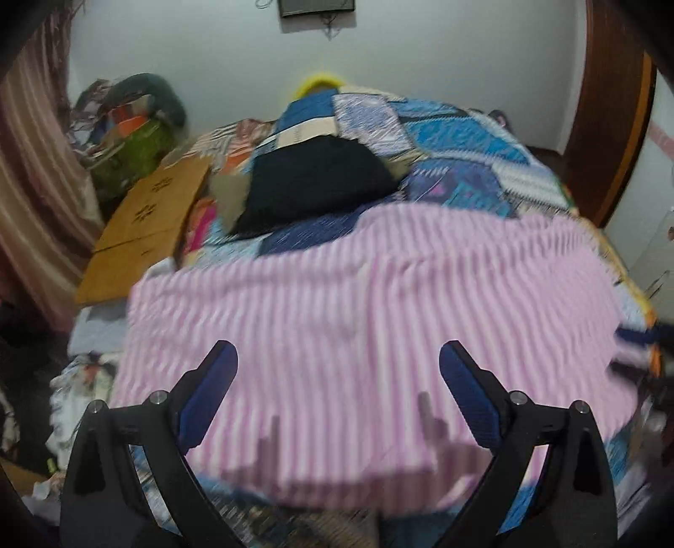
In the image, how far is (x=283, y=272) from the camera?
0.27 m

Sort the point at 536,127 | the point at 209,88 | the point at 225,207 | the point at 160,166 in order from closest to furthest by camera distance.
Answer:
the point at 225,207, the point at 160,166, the point at 209,88, the point at 536,127

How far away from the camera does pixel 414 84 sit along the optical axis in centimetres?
127.7

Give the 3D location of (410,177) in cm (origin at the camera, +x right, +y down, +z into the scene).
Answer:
(11.6, -14.9, 38.0)

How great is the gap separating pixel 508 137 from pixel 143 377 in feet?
2.81

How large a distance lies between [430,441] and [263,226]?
347 millimetres

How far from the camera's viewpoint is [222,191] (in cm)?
43.6

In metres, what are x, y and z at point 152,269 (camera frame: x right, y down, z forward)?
(-0.315, -0.004, 0.361)

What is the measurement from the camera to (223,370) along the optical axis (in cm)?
9.1

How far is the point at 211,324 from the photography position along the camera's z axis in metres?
0.23

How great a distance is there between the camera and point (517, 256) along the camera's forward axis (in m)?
0.21

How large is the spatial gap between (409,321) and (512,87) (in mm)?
2131

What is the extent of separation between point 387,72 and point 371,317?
1.63 meters

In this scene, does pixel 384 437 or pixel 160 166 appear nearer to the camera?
pixel 384 437

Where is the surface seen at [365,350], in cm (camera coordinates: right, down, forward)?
(2.3, 6.4, 20.2)

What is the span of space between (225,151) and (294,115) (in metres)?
0.31

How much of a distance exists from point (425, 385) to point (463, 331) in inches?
2.11

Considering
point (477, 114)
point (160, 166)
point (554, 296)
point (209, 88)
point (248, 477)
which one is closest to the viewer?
point (248, 477)

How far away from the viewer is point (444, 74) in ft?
3.96

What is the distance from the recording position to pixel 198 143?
0.84 m

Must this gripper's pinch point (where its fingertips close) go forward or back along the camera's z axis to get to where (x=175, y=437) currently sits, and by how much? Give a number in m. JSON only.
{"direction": "back", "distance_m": 0.079}

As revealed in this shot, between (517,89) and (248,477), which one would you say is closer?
(248,477)

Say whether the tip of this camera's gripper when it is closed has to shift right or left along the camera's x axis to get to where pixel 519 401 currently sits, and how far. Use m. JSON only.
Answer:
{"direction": "right", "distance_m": 0.060}

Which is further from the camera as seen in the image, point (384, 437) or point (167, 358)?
point (167, 358)

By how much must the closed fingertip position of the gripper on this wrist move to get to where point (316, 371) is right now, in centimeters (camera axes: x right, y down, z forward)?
(-1.7, 4.6, 6.7)

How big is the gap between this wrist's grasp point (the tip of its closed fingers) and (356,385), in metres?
0.08

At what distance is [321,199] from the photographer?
369mm
